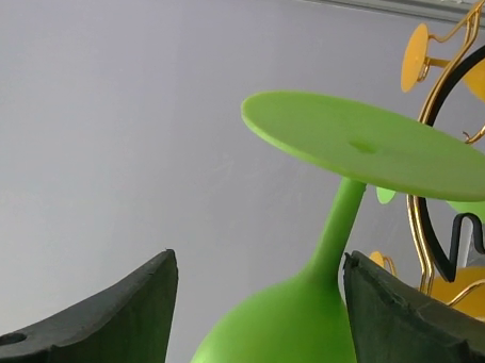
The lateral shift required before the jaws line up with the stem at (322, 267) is two centimetres to the right.
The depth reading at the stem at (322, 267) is fourteen centimetres.
